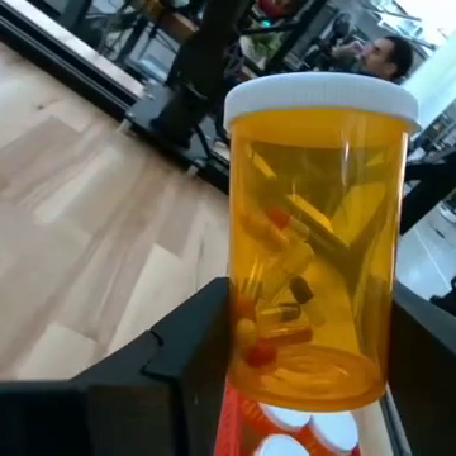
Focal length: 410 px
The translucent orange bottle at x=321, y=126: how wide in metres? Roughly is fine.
~0.04 m

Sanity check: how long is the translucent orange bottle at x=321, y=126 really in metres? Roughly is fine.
~0.07 m

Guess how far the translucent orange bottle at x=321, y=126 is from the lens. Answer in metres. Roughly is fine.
~0.08 m

